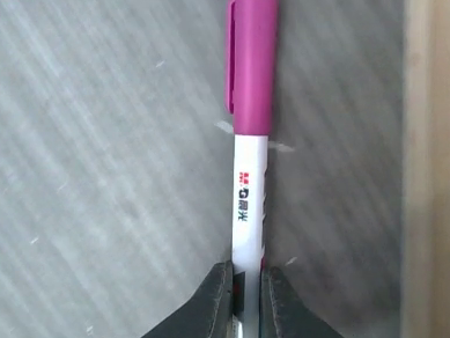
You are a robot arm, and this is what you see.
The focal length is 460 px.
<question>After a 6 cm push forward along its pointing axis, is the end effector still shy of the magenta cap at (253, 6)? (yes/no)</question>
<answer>No</answer>
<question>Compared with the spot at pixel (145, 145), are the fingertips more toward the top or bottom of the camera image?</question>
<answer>Bottom</answer>
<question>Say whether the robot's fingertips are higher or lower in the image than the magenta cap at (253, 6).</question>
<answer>Lower</answer>
